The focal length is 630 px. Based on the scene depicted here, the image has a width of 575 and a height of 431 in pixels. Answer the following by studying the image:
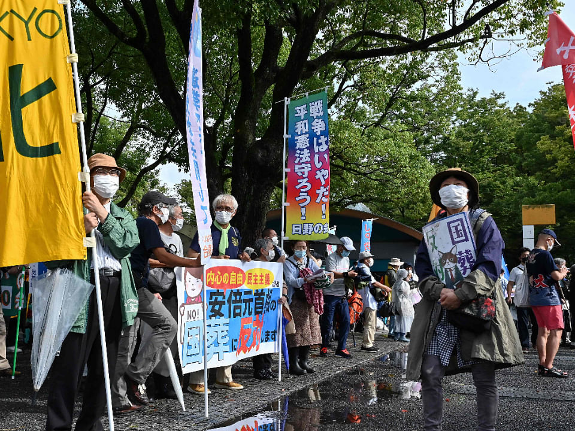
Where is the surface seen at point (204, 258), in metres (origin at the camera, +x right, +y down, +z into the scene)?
(-0.72, 0.37, 5.39)

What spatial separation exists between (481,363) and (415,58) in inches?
692

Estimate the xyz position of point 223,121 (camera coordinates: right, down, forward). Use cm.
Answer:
(-206, -305, 2016)

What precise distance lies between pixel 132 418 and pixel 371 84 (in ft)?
58.5

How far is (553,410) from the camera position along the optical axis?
612 cm

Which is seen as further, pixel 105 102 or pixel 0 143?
pixel 105 102

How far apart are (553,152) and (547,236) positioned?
2188cm

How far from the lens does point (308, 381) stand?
7.77 metres

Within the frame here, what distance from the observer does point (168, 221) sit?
6974 mm

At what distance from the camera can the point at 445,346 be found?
435cm

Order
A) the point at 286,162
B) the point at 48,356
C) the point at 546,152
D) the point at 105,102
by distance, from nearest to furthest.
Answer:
the point at 48,356, the point at 286,162, the point at 105,102, the point at 546,152

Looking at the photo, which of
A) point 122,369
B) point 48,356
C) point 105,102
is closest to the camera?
point 48,356

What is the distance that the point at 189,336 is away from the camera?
6.02 meters

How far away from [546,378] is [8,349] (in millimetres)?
8717

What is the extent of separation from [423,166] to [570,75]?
16549mm

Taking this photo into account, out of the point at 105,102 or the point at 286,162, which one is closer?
the point at 286,162

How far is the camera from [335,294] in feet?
33.9

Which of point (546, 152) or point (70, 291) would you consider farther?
point (546, 152)

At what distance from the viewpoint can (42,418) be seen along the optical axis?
5251 millimetres

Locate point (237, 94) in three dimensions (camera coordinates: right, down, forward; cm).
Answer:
(-159, -383, 1982)

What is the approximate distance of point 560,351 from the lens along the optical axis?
513 inches

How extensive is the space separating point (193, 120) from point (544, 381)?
5.88m

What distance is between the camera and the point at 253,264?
7120 mm
